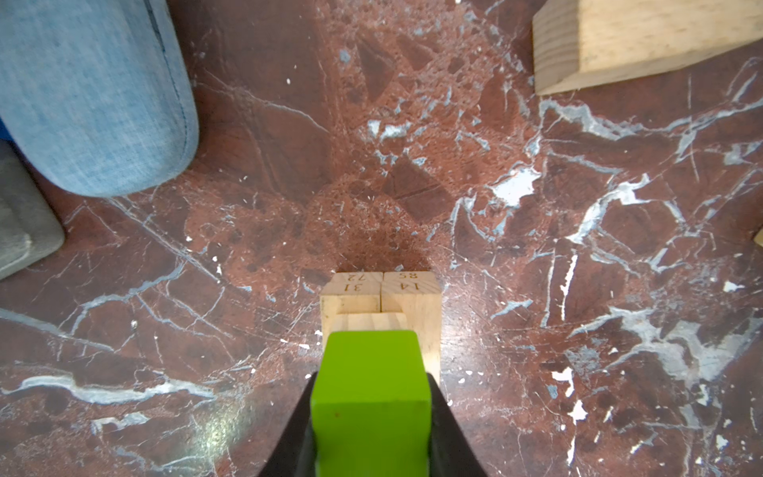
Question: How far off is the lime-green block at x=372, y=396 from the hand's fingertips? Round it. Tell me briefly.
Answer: Straight-line range from the fingertips to the lime-green block at x=372, y=396: 3 cm.

